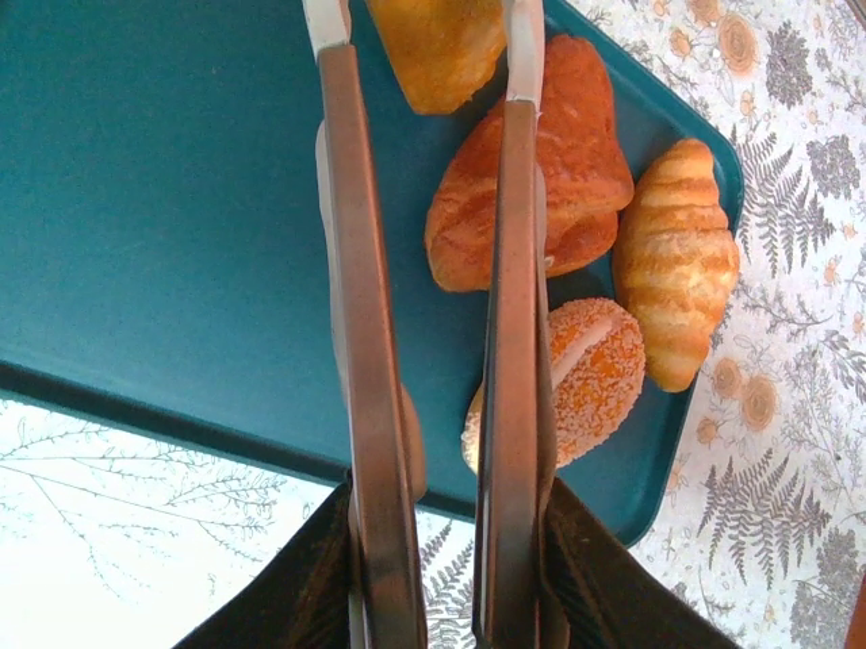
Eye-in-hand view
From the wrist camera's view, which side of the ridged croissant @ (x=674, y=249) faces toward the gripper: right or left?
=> left
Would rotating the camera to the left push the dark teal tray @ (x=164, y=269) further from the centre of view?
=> no
